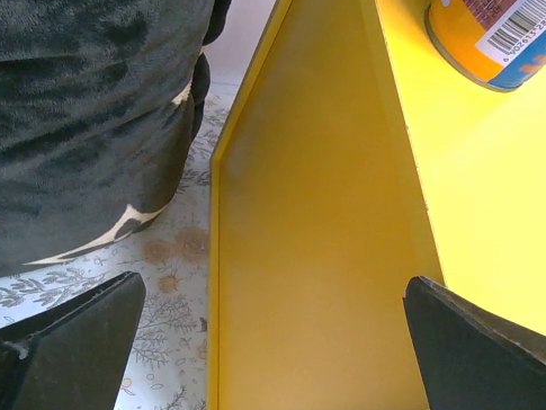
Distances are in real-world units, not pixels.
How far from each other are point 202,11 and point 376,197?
0.629 feet

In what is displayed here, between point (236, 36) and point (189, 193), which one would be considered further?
point (236, 36)

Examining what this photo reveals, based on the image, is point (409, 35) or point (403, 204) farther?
point (409, 35)

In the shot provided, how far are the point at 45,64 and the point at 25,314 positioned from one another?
266 millimetres

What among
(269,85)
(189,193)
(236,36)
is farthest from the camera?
(236,36)

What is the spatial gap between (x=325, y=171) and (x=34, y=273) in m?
0.33

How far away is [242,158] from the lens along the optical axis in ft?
1.45

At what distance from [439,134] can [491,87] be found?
0.06m

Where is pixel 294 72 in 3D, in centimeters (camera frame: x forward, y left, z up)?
(32.9, -1.6, 9.8)

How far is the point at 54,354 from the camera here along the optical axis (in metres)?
0.09

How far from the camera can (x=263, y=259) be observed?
331mm

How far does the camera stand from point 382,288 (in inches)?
7.01

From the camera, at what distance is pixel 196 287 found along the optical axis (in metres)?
0.48

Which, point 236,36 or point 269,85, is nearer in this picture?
point 269,85

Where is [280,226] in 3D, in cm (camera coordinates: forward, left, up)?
(30.6, -0.6, -1.6)

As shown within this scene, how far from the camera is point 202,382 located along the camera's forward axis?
42.9cm

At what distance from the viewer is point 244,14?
56.6cm

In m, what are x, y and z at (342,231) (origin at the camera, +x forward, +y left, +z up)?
(0.219, -0.035, -0.013)

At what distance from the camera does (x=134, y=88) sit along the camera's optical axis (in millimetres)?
293

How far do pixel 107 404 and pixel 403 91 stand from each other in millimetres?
163

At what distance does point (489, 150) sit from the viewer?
192mm

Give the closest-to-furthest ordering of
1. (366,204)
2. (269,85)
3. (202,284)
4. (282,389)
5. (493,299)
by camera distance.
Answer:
(493,299) < (366,204) < (282,389) < (269,85) < (202,284)

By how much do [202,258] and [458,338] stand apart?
1.356 feet
